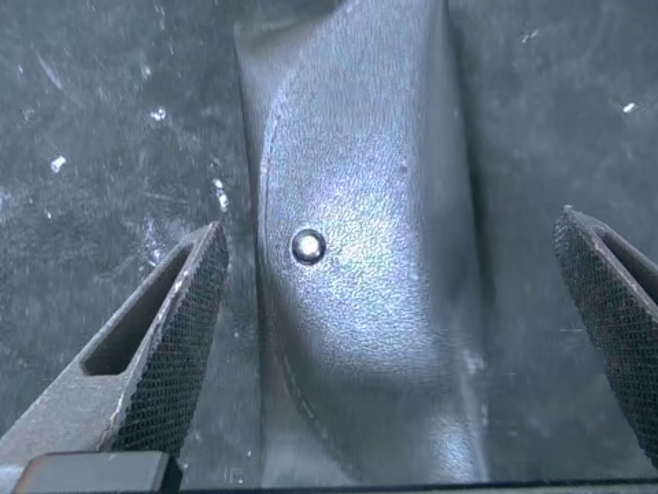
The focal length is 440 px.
1. What depth would a depth sensor at the camera report for the spot at pixel <285, 85>? Answer in a sentence.
It's 5.2 in away.
2. What depth does the camera see the black pouch at pixel <363, 275> at? Tell me briefly.
Roughly 4.8 in.
3. Are the camera and the spot at pixel <498, 283> more than 14 in apart?
no
4. Do you think the spot at pixel <122, 413> or the spot at pixel <390, 306> is closer to the camera? Answer in a sentence.
The spot at pixel <122, 413> sits closer.
5. How far away does the spot at pixel <568, 249> sit from the point where this was shot? Tell me briefly.
Somewhere near 4.4 in.
